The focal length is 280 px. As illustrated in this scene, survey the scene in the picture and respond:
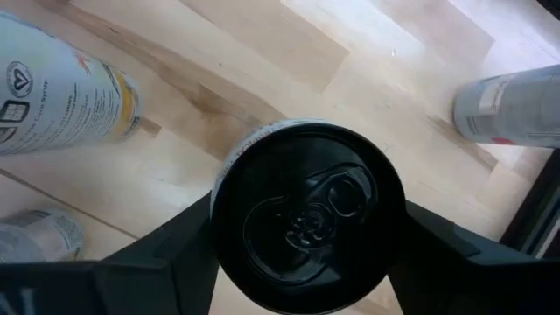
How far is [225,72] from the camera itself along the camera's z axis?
22.2cm

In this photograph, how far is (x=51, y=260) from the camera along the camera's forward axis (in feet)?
0.580

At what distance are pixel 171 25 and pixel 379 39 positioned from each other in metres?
0.167

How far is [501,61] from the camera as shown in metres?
0.256

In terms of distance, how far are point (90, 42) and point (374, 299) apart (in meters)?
0.317

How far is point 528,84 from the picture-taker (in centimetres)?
19.0

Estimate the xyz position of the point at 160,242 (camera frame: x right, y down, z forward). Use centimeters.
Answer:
(-2.7, 2.0, 6.5)

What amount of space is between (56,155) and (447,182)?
32.6 centimetres

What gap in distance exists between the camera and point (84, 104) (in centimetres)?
12.6

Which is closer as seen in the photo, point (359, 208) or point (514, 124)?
point (359, 208)

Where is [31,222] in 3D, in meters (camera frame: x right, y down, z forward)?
(-0.157, 0.043, 0.180)

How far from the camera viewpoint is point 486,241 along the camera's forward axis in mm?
66

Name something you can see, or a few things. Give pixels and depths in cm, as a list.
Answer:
- black lid [306, 214]: 7.9 cm

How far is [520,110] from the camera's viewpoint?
0.633 ft

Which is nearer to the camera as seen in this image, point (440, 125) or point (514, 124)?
point (514, 124)

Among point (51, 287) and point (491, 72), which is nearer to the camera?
point (51, 287)

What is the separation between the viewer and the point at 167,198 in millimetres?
224

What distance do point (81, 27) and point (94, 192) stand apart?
0.400 ft
